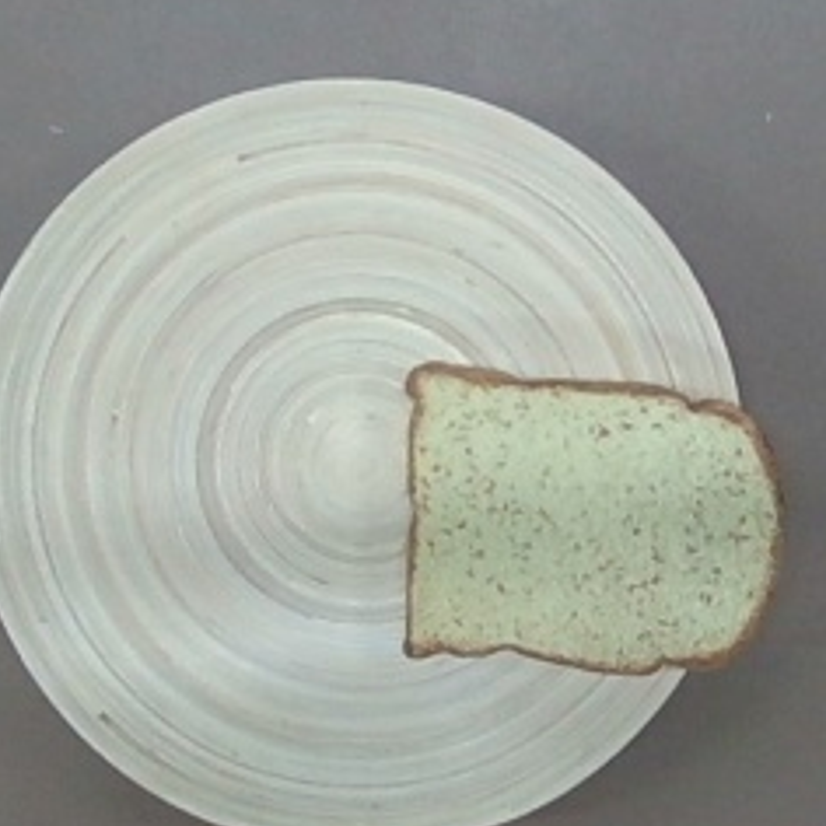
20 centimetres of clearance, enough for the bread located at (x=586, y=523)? yes
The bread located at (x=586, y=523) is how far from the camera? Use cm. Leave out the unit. 51.2
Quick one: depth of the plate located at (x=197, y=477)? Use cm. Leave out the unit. 54.5
